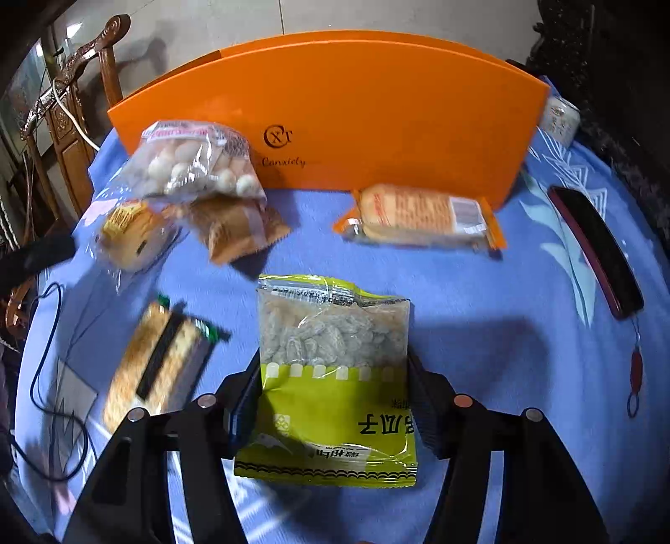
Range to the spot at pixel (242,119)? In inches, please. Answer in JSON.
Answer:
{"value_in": 5.5}
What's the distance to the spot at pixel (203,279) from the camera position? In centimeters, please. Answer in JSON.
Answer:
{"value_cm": 15.9}
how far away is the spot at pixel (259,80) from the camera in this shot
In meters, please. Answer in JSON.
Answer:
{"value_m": 0.114}
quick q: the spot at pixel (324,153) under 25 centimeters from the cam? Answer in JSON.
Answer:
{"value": true}
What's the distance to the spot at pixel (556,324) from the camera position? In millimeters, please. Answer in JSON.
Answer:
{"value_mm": 121}
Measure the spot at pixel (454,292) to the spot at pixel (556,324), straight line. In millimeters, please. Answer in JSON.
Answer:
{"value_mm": 79}
